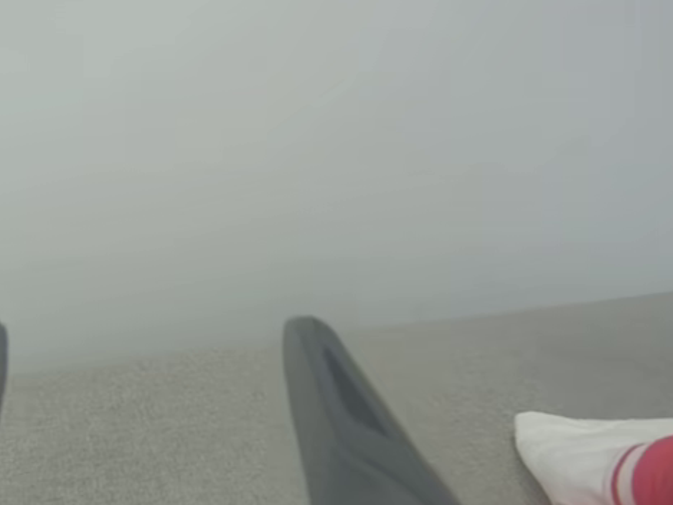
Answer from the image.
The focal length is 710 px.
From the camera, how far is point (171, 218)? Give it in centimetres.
58.1
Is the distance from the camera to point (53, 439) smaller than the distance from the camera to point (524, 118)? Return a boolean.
True
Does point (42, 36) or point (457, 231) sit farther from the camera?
point (457, 231)
